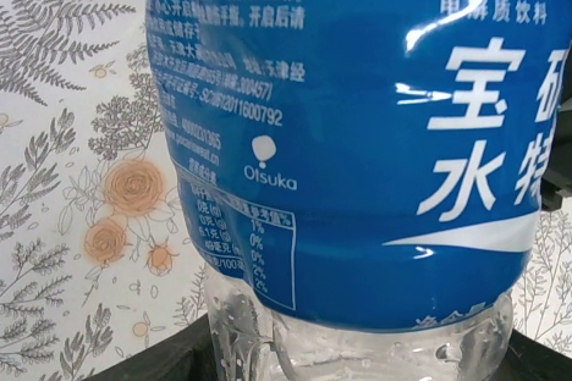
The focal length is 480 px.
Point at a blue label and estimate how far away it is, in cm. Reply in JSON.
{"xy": [359, 105], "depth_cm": 5.3}
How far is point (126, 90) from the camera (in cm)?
34.4
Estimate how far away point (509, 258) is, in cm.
7.0
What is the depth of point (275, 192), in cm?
6.0
